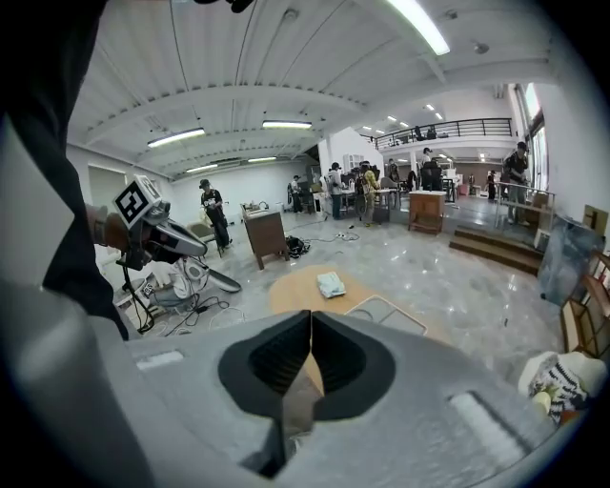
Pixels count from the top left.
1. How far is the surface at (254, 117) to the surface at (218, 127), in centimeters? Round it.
Looks like 90 cm.
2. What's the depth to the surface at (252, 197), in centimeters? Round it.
That's 566 cm.
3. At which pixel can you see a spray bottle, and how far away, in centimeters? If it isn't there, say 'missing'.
missing
